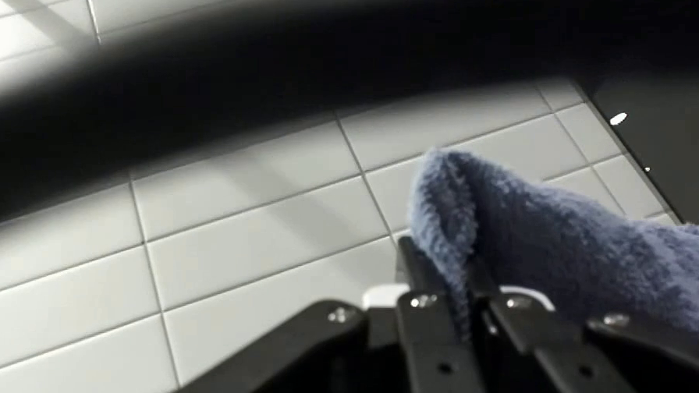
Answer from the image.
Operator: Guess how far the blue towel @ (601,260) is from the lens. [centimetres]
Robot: 15.6 centimetres.
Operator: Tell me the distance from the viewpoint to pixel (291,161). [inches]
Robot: 24.3 inches.
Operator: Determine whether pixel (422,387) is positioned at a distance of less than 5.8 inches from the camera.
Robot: Yep.
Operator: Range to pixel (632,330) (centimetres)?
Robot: 11.6 centimetres.
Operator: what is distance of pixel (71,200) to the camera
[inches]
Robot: 23.4 inches.
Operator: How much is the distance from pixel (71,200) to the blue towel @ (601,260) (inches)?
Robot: 22.4 inches.
